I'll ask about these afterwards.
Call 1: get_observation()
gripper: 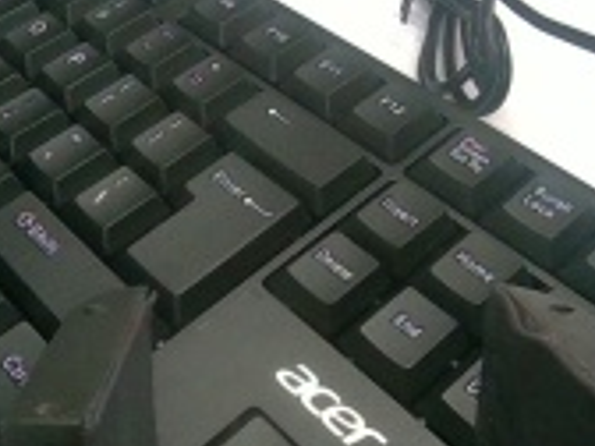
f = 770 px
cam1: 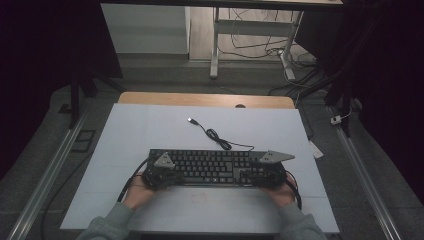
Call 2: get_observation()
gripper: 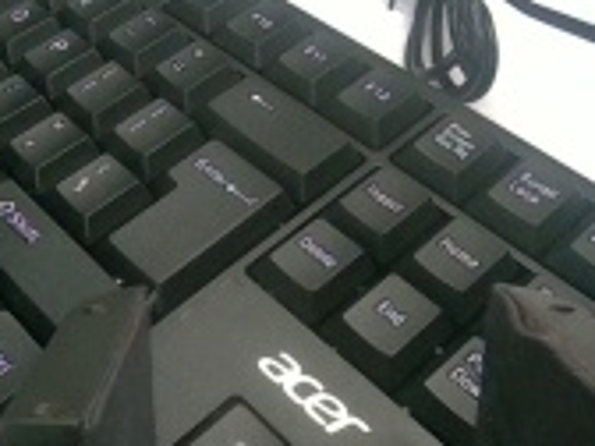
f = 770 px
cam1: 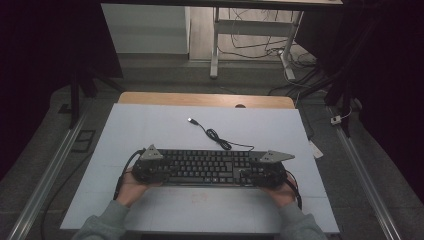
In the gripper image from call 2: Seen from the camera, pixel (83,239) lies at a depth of 16 centimetres.
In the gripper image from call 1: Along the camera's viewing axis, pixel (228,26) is 20 centimetres out.
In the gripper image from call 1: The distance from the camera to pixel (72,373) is 8 centimetres.
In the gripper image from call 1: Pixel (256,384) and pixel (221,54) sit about 9 centimetres from each other.
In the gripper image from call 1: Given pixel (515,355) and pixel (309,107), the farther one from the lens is pixel (309,107).
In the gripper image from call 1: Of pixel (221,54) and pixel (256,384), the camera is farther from pixel (221,54).
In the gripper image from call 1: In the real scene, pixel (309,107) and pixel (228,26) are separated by 3 centimetres, point to point.
